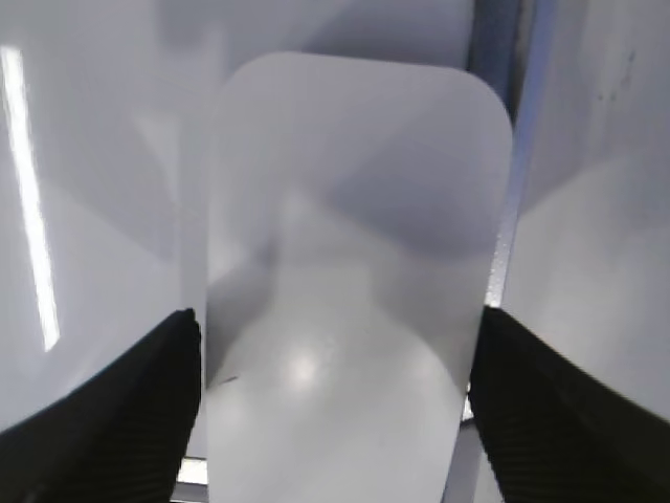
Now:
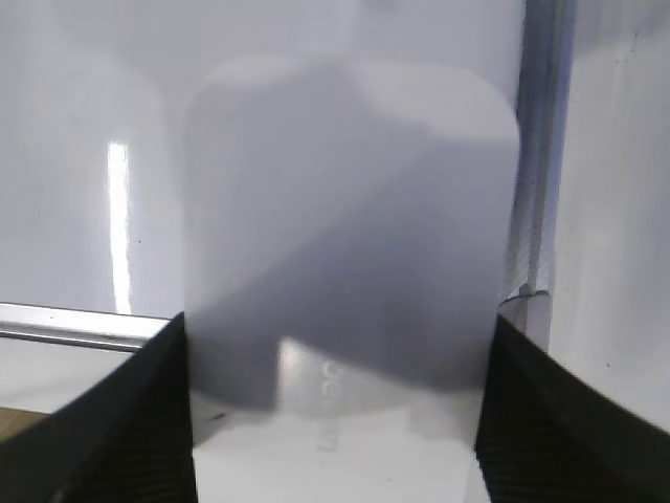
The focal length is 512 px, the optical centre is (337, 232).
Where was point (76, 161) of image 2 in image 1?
out of view
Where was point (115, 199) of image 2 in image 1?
out of view
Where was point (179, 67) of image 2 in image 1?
out of view
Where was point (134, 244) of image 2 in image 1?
out of view
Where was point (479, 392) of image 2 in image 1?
on the gripper
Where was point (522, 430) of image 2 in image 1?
on the gripper
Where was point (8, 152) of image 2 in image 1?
out of view
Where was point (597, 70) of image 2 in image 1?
[571, 108]
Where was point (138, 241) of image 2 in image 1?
out of view
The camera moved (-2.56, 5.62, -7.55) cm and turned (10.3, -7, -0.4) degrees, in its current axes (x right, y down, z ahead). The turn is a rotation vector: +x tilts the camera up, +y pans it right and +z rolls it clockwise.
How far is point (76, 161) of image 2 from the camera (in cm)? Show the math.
In image 1: out of view, so can't triangulate
Depth ~ 25.4 cm
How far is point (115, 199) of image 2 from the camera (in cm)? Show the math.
In image 1: out of view, so can't triangulate
Depth ~ 25.4 cm
